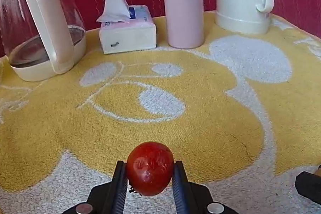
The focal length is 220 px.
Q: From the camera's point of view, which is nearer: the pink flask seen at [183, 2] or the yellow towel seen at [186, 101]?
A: Closer: the yellow towel
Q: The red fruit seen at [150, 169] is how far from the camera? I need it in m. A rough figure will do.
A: Roughly 0.11 metres from the viewpoint.
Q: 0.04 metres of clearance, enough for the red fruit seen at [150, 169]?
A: yes
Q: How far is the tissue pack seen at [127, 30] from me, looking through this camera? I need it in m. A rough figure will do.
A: The tissue pack seen at [127, 30] sits about 0.34 metres away.
